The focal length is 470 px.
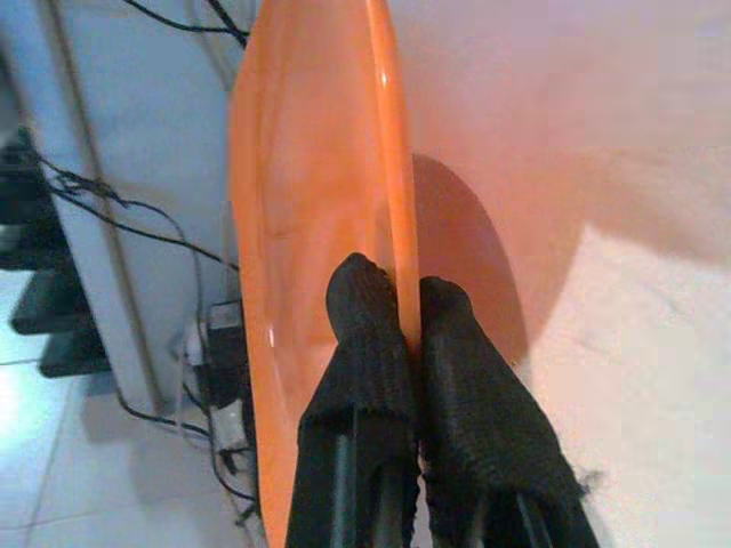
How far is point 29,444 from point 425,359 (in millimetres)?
757

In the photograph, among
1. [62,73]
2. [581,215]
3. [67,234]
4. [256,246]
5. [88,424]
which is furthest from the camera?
[88,424]

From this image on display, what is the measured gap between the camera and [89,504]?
1.879 ft

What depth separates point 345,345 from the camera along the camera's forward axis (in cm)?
7.1

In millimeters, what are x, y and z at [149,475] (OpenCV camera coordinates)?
(-291, 254, 598)

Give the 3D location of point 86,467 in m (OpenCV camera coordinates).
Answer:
(-0.377, 0.246, 0.604)

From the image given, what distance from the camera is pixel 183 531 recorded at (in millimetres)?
557

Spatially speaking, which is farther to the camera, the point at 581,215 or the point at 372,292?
the point at 581,215

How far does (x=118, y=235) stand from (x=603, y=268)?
50.2 cm

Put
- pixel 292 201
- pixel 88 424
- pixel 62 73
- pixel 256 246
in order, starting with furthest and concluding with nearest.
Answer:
pixel 88 424
pixel 62 73
pixel 256 246
pixel 292 201

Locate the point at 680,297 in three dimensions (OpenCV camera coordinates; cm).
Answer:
(6.5, 0.3, 9.6)

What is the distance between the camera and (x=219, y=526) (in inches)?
22.11

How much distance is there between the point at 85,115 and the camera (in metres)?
0.414

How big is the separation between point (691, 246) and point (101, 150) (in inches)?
19.18

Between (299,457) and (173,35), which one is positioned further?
(173,35)

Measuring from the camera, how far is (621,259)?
0.106 meters

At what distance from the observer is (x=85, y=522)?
0.557 meters

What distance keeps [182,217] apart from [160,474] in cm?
34.7

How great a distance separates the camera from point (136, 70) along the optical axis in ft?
1.319

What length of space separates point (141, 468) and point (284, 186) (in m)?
0.561

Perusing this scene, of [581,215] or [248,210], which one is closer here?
[581,215]

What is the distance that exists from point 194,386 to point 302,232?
1.792ft

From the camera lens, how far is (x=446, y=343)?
0.071 metres
